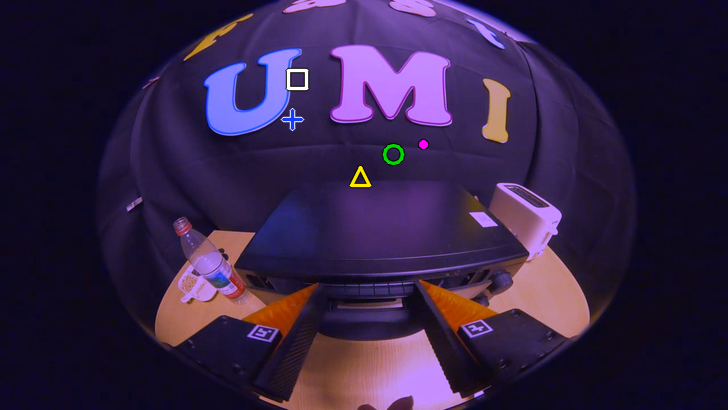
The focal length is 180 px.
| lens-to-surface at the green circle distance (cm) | 51 |
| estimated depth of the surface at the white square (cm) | 34 |
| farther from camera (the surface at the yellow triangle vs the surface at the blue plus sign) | surface at the yellow triangle |
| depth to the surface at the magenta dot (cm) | 51 |
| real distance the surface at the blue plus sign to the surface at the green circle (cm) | 31 |
